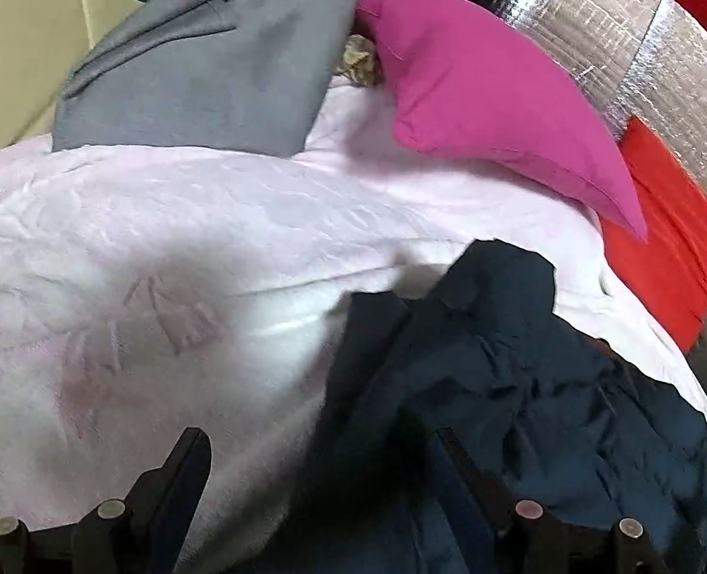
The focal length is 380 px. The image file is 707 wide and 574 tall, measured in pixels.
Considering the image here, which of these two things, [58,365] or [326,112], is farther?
[326,112]

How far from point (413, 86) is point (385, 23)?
0.131 m

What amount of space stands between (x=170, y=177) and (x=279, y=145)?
0.119 m

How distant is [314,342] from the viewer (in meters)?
0.218

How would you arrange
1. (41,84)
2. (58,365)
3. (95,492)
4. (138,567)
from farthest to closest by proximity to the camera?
(41,84), (58,365), (95,492), (138,567)

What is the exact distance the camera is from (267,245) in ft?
0.868

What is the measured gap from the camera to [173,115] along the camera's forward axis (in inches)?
11.77

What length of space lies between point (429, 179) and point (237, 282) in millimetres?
266

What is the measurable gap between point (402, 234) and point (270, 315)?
6.70 inches

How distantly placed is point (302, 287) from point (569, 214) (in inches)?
14.83

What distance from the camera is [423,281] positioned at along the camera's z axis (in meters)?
0.281

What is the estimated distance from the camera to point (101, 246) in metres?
0.213

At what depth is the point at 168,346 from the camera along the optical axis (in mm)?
181

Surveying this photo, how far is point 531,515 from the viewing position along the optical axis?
66 millimetres

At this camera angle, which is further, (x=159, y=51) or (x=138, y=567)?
(x=159, y=51)

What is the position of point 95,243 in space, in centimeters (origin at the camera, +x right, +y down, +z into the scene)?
(-17.0, -3.5, 21.3)

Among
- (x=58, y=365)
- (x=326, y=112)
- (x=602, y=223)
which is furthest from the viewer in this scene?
(x=602, y=223)

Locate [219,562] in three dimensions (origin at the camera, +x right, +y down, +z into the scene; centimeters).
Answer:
(-5.4, 11.4, 12.2)

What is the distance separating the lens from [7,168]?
216mm

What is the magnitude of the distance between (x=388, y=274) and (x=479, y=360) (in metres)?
0.128

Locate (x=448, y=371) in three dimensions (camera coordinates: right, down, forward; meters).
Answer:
(0.038, 0.033, 0.146)

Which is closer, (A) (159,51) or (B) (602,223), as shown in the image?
(A) (159,51)

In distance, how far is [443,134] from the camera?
29.3 centimetres
